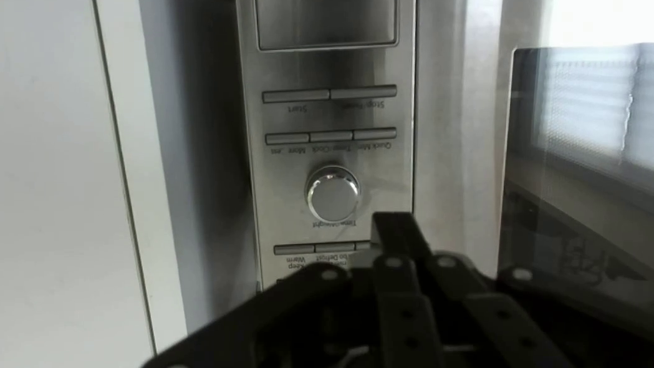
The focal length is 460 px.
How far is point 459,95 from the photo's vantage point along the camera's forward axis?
0.773 ft

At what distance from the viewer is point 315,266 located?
0.12 metres

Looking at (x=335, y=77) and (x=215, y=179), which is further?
(x=215, y=179)

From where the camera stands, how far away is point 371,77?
0.23m

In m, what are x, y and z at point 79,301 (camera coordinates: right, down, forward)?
(-0.132, 0.063, 0.237)

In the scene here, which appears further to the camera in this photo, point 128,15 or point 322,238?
point 322,238

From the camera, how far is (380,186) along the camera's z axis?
0.803 feet

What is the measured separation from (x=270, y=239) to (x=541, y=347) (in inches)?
6.91

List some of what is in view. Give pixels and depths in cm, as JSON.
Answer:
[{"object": "white shelf wall", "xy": [153, 148], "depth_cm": 21.8}, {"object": "panel", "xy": [334, 68], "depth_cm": 22.6}, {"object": "round knob", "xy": [334, 196], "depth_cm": 23.6}]

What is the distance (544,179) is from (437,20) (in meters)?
0.10

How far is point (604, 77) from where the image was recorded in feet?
0.79

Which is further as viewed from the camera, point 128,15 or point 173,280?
point 173,280

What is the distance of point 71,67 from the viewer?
205 mm

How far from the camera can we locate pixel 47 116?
210 millimetres

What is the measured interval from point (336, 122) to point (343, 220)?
51mm

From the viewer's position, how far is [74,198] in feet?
0.73

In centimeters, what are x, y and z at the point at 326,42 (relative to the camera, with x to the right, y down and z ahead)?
(-0.1, -6.9, 22.2)

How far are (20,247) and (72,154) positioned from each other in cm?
5.8
